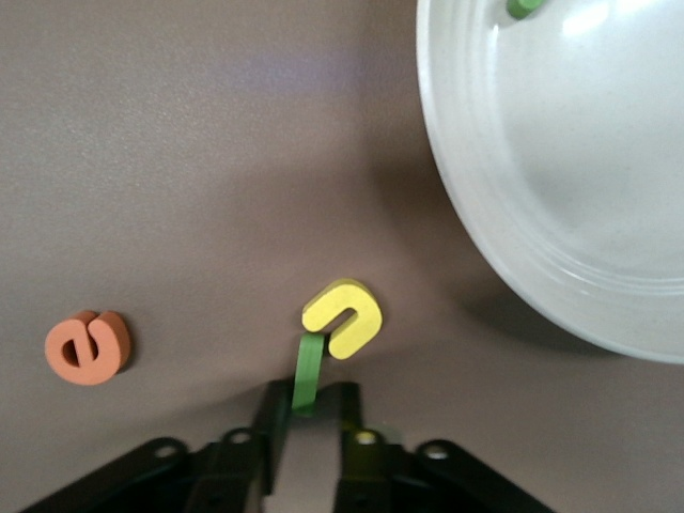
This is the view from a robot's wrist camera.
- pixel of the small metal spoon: Small metal spoon not visible.
